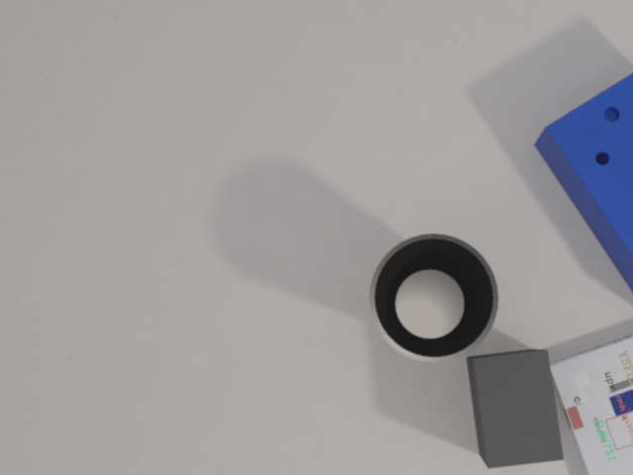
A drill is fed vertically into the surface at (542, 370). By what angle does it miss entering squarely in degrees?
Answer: 0 deg
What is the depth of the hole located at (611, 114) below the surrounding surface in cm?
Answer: 0.8 cm
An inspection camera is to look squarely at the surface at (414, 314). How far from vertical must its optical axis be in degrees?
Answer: 0 deg
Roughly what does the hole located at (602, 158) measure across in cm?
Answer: 0.9 cm
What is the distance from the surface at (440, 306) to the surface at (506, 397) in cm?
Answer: 9.0 cm
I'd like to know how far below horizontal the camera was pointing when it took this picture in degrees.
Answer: 80 deg
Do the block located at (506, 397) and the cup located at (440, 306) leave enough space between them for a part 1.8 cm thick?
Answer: no
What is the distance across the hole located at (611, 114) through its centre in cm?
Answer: 1.0 cm
